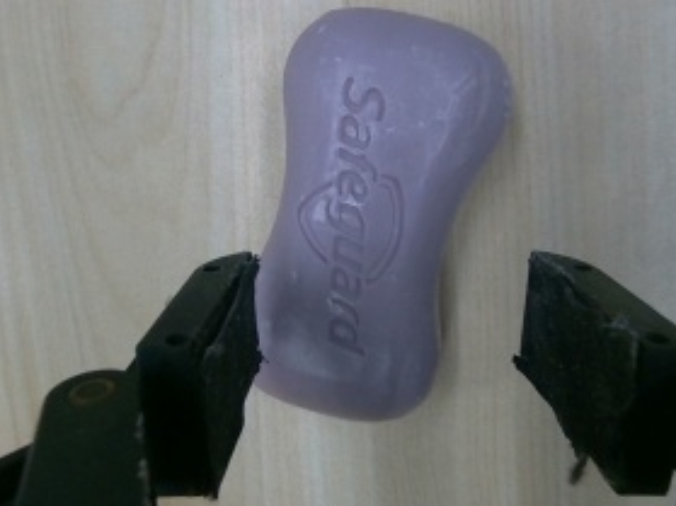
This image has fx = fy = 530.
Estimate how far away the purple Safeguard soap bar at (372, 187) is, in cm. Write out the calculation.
Real span ≈ 9.1 cm
Endpoints: (317, 410), (415, 18)
Apparent span = √((415 − 317)² + (410 − 18)²) = 404 px
Depth = focal length × real span / apparent span = 530 × 9.1 / 404 = 11.9 cm
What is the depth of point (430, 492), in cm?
14.8
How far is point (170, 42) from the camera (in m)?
0.14
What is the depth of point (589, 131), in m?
0.13
